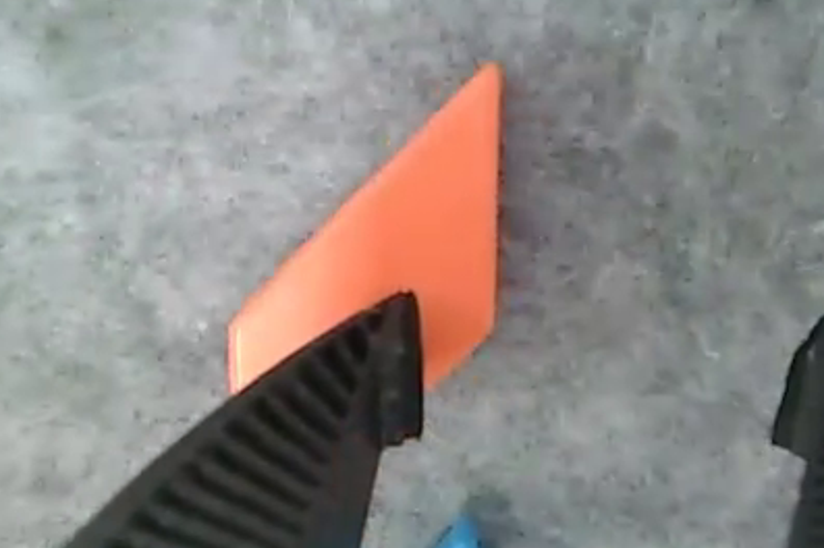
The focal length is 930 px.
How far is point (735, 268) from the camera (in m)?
0.131
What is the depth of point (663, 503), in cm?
13.5
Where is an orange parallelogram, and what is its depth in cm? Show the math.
Location: (391, 229)
Endpoints: (340, 205), (478, 343)
Size in pixels = √((478 − 340)² + (343 − 205)²) = 195 px
Real size ≈ 2.6 cm
Depth = focal length × real size / size in pixels = 930 × 2.6 / 195 = 12.4 cm
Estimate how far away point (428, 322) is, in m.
0.125
